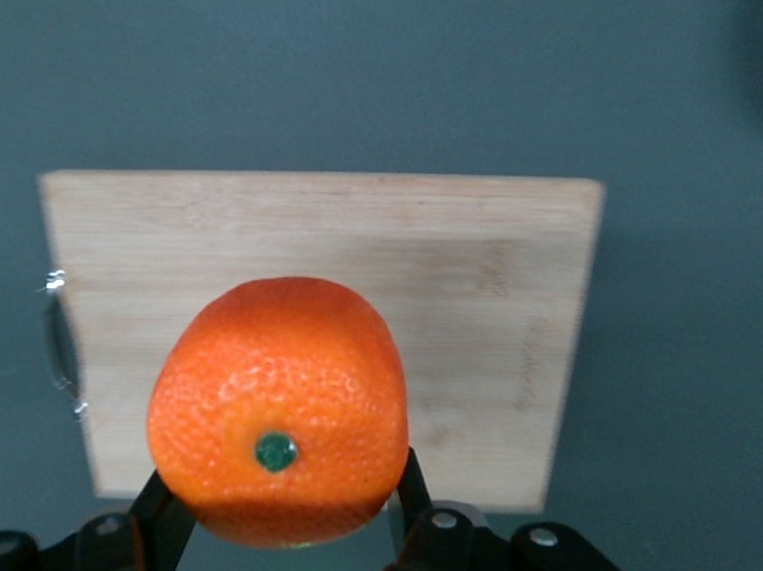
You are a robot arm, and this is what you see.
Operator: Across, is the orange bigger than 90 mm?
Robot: nope
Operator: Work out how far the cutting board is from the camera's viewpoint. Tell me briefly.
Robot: Depth: 325 mm.
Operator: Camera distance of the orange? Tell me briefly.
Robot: Roughly 117 mm from the viewpoint.
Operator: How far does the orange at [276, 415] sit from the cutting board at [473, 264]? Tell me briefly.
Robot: Roughly 235 mm in a straight line.
